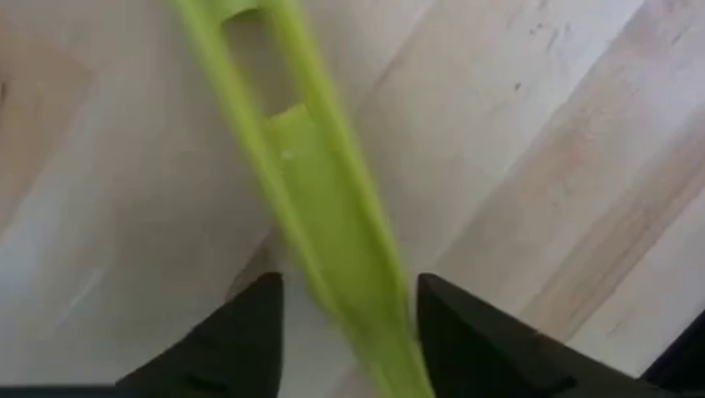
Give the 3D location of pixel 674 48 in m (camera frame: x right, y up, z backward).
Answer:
(0.086, 0.040, -0.136)

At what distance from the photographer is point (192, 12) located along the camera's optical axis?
0.074 m

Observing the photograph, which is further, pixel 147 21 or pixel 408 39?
pixel 408 39

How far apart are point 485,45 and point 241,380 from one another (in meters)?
0.085

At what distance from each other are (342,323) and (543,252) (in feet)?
0.245

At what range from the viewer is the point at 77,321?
0.092 m

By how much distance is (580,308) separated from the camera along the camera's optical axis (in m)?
0.177

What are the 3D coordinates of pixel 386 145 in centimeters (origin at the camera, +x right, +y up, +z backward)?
(0.7, 1.2, -10.7)

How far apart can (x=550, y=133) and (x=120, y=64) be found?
10.4 cm

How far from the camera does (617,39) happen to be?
0.125 m

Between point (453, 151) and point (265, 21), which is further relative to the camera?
point (453, 151)

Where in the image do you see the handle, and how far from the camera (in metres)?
[327, 219], 0.099 metres

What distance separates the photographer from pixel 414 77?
0.338 feet

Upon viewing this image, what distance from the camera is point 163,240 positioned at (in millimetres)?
93

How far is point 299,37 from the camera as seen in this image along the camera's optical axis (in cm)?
8.3

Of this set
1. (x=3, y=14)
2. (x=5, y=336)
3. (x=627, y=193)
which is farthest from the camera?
(x=627, y=193)

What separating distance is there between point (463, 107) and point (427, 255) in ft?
0.131

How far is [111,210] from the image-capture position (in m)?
0.086
